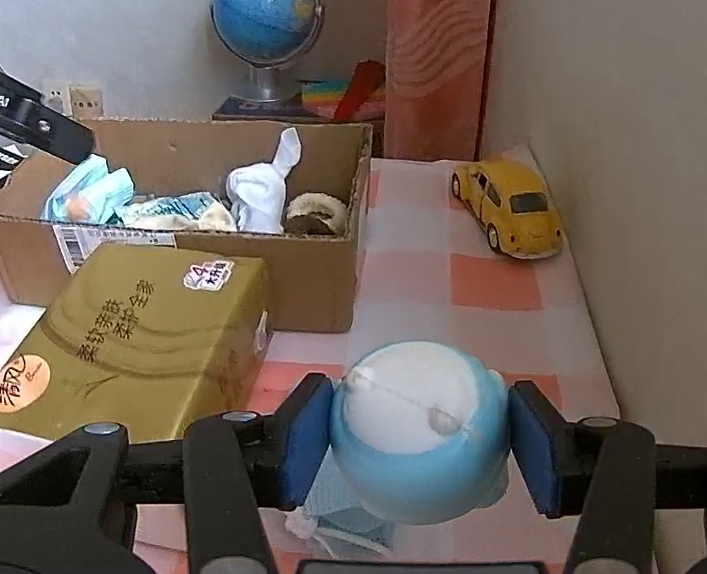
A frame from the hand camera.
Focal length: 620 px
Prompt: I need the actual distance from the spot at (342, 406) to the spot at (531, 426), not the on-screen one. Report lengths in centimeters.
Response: 3.9cm

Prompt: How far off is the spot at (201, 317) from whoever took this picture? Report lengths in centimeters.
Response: 26.7cm

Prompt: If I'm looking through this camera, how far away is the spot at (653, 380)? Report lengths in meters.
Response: 0.265m

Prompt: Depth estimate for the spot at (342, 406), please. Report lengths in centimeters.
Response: 12.7cm

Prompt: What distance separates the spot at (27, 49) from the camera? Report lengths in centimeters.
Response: 129.3cm

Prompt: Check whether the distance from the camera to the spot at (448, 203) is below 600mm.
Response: yep

